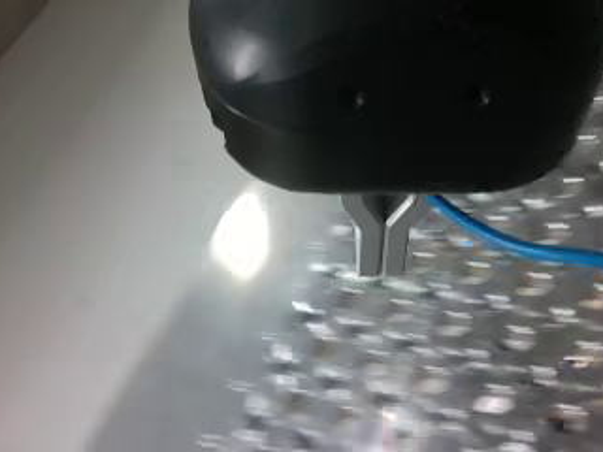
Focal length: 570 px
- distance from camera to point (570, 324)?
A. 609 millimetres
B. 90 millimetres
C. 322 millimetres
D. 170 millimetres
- D.
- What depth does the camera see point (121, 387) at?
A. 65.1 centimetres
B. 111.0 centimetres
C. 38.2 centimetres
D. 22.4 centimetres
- D.
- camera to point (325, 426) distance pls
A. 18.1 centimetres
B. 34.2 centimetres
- A.
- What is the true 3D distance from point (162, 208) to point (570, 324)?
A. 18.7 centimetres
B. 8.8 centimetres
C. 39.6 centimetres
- A.
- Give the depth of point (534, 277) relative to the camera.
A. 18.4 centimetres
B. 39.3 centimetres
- A.
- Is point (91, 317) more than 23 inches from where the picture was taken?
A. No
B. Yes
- A.
